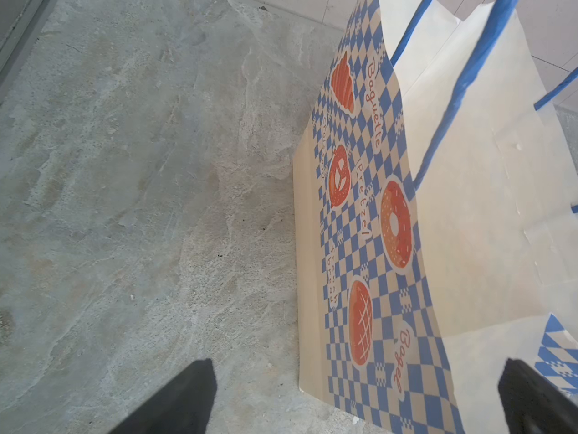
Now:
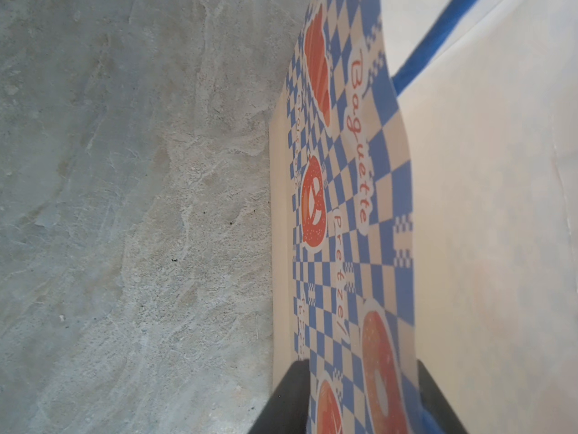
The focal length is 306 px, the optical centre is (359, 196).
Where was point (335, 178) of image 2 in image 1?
[357, 142]
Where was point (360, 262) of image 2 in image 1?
[377, 168]
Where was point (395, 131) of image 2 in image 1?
[392, 82]
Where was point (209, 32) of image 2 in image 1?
[249, 94]
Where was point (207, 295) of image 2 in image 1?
[244, 284]
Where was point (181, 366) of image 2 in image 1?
[223, 343]
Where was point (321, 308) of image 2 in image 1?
[348, 238]
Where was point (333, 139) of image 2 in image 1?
[356, 116]
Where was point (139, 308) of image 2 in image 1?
[191, 293]
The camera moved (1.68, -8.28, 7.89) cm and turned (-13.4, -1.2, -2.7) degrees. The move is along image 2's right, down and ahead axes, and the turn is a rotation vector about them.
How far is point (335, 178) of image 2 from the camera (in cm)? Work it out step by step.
Same point in image 1: (357, 142)
Lens distortion: small
Corrected for the turn = (357, 142) rotated by (13.4, 1.2, 2.7) degrees = (368, 64)
Shift in y = 64 - 178 = -114 px
Pixels from centre = 64 - 196 = -132 px
Depth = (focal length · move down - pixels from centre · move ahead) / shift = (306 · (-8.28) - (-132) · 7.89) / (-114) = (-2533.68 - (-1041.48)) / (-114) = -1492.2 / (-114) = 13.1 cm
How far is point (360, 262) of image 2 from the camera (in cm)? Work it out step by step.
Same point in image 1: (377, 168)
Lens distortion: small
Corrected for the turn = (377, 168) rotated by (13.4, 1.2, 2.7) degrees = (388, 94)
Shift in y = 94 - 262 = -168 px
Pixels from centre = 94 - 196 = -102 px
Depth = (focal length · move down - pixels from centre · move ahead) / shift = (306 · (-8.28) - (-102) · 7.89) / (-168) = (-2533.68 - (-804.78)) / (-168) = -1728.9 / (-168) = 10.3 cm
